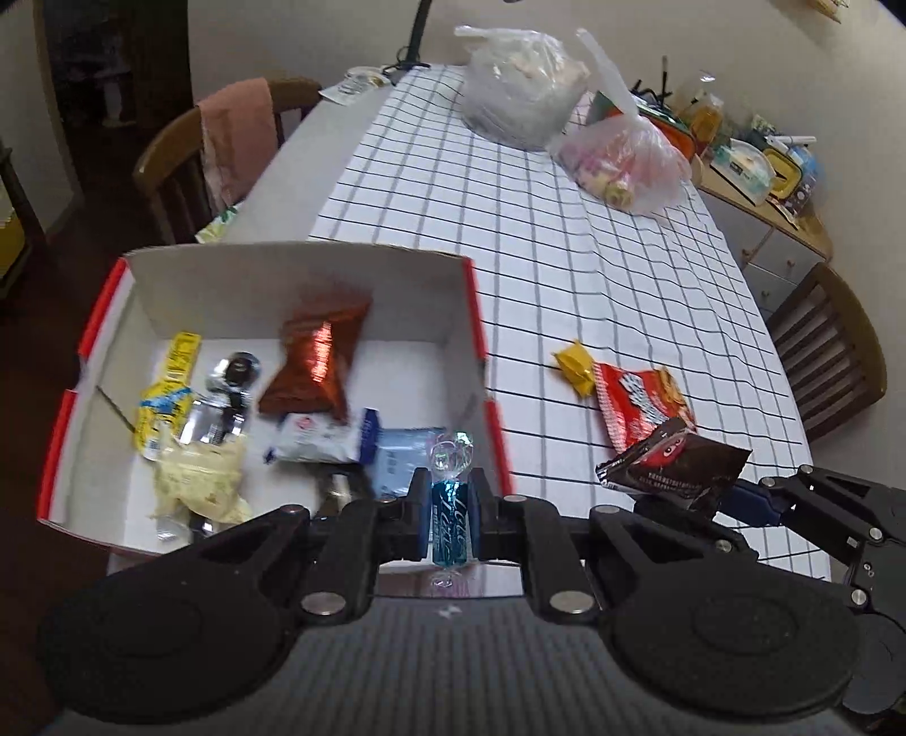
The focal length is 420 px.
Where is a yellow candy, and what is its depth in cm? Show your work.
Pixel: (575, 366)
Edge pixels: (564, 379), (594, 361)
Span in pixels = √((594 − 564)² + (379 − 361)²) = 35 px
Real span ≈ 3.4 cm
Depth = focal length × real span ÷ span in pixels = 420 × 3.4 ÷ 35 = 40.8 cm
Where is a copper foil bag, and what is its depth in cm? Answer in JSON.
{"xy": [317, 357], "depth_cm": 29.4}
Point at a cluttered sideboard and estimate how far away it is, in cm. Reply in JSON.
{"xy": [759, 176], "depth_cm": 74.1}
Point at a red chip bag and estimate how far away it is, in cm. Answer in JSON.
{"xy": [643, 402], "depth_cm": 36.6}
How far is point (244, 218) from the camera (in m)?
0.440
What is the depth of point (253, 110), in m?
0.613
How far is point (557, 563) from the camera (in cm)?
7.2
